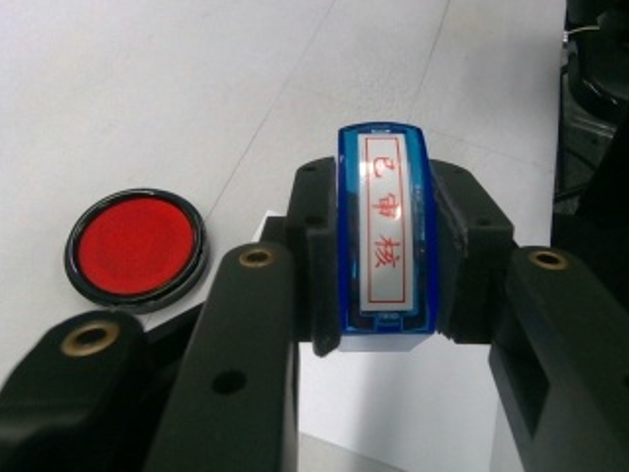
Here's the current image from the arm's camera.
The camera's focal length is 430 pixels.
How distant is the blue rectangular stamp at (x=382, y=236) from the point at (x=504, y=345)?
Approximately 0.035 metres.
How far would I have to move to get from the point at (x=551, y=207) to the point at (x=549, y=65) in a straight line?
Approximately 0.146 metres.
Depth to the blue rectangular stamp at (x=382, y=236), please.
Approximately 0.098 metres.
